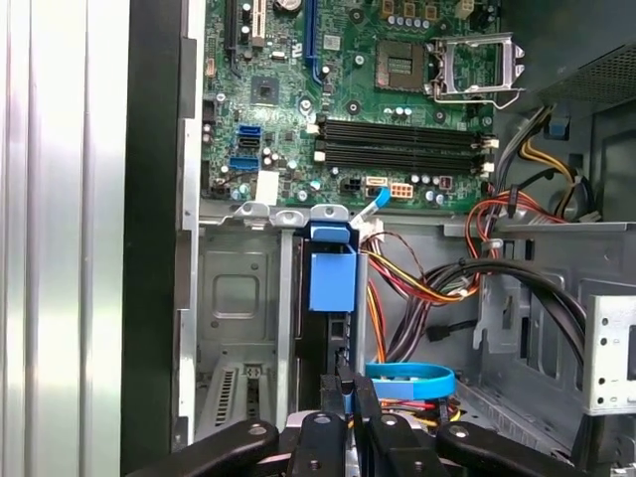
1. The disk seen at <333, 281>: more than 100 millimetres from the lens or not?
yes
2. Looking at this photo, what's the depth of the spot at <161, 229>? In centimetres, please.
15.4 centimetres
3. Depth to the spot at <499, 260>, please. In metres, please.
0.289 metres
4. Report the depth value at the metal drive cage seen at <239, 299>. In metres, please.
0.330 metres
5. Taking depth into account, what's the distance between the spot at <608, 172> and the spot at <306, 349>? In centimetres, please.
34.1 centimetres
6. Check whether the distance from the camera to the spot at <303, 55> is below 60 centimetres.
yes
